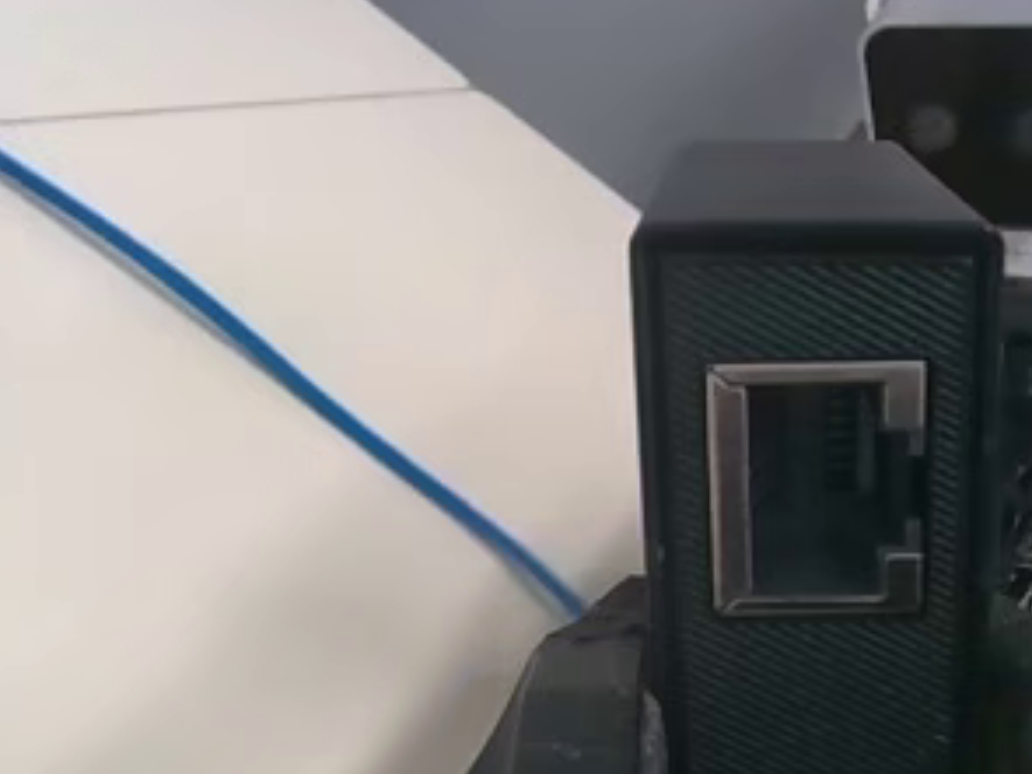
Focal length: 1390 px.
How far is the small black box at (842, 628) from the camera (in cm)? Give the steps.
True span: about 1.9 cm
Edge pixels: (652, 628), (981, 628)
Apparent span = 981 - 652 = 329 px
Distance from the camera = focal length * true span / apparent span = 1390 * 1.9 / 329 = 8.0 cm
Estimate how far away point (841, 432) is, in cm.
7.9
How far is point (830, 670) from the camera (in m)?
0.081
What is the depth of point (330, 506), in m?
0.373
